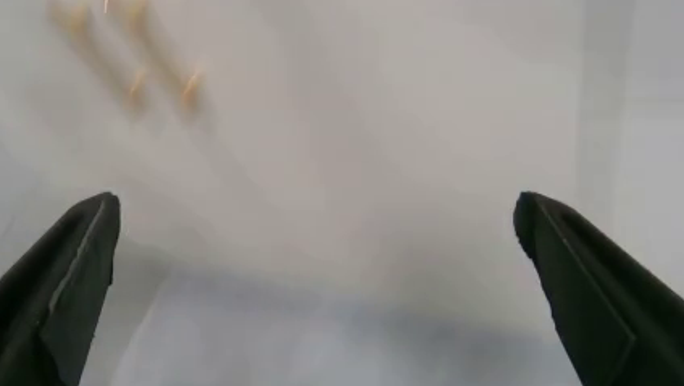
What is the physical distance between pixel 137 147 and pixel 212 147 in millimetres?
129

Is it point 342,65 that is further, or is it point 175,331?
point 175,331

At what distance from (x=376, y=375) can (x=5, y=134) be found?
0.72m

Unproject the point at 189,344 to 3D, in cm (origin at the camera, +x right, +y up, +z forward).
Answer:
(-32.0, -31.9, 107.1)

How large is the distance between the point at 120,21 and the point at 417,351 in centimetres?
70.2

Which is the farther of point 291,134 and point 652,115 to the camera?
point 291,134

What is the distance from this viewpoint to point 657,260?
508 mm

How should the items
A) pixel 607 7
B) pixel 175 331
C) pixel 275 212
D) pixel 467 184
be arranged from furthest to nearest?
pixel 175 331, pixel 275 212, pixel 467 184, pixel 607 7

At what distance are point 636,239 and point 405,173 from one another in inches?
8.22

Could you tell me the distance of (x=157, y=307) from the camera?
1118 millimetres

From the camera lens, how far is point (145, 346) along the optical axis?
3.608 ft

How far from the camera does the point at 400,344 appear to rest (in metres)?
0.94

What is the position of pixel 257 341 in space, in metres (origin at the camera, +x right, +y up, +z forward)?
(-0.169, -0.295, 1.028)

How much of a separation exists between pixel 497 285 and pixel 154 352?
77.0 centimetres

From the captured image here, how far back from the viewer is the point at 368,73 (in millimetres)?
442

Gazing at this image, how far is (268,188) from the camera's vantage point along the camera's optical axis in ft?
2.10

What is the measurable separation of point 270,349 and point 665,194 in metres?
0.75

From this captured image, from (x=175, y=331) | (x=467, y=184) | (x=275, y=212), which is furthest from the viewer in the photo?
(x=175, y=331)

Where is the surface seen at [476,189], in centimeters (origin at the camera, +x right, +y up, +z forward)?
(12.5, 0.2, 51.5)

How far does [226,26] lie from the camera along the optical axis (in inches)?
17.71

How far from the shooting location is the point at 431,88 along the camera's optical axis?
17.09 inches

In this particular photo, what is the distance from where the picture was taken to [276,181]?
624 mm
